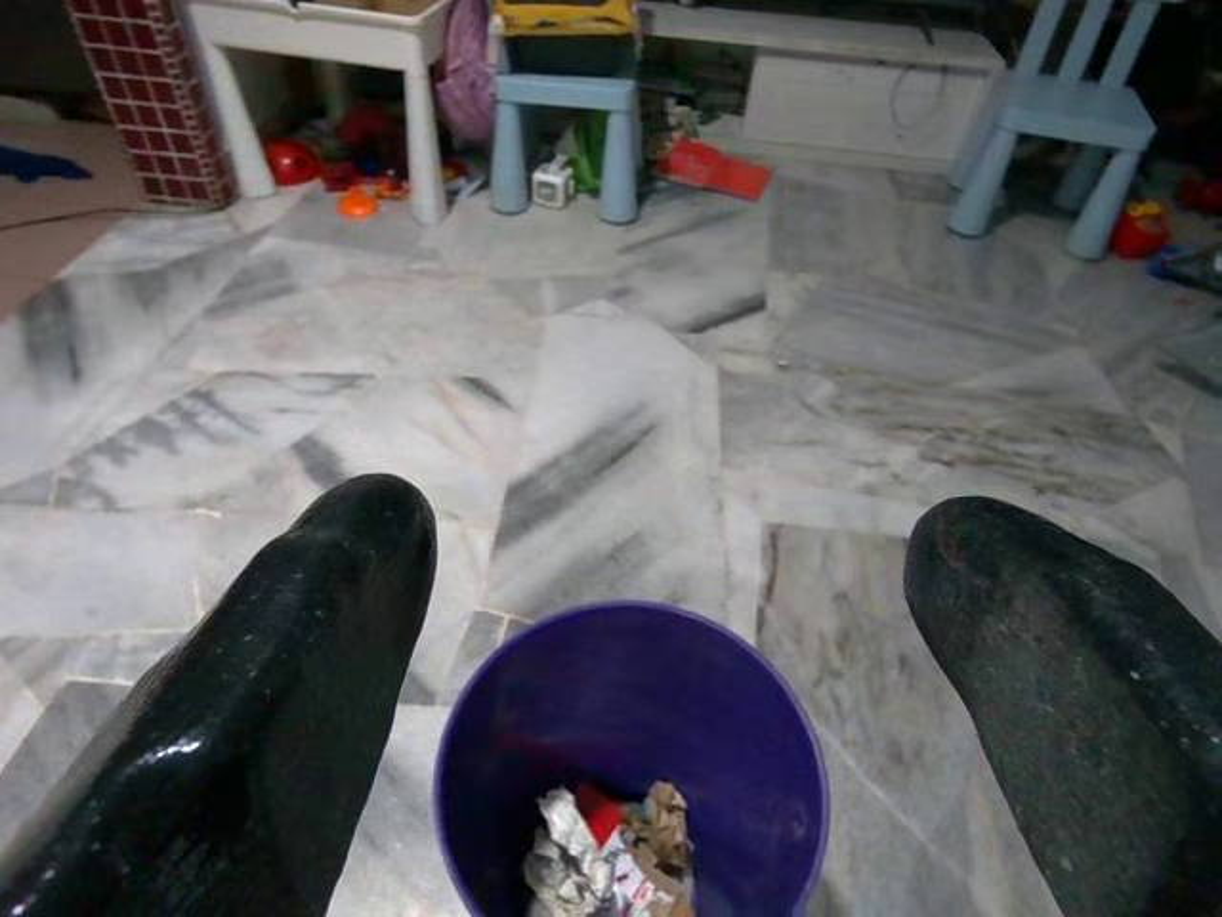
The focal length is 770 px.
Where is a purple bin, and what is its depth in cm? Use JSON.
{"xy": [718, 705], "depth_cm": 69.5}
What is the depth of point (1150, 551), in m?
1.148
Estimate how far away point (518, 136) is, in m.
1.616
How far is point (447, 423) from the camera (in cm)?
122.0
